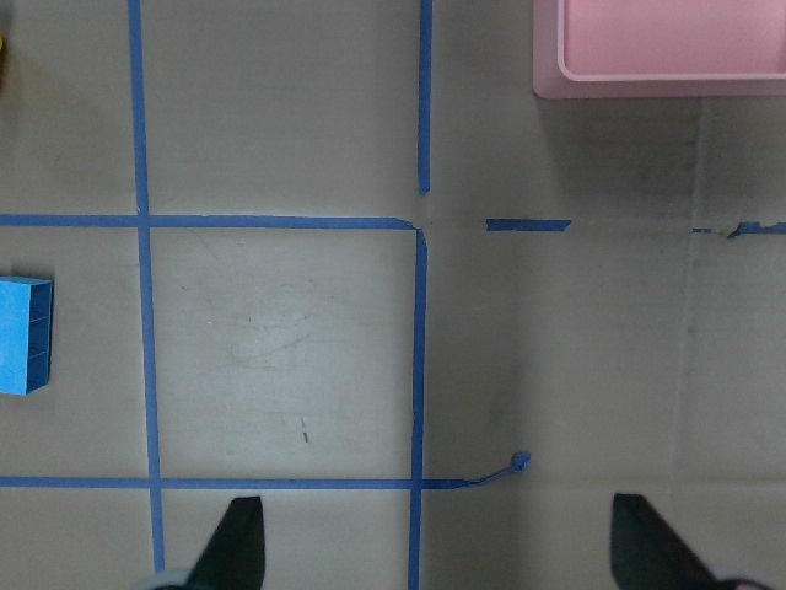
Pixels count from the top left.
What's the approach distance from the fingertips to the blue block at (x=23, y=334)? About 30.9 cm
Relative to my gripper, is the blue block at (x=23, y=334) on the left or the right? Left
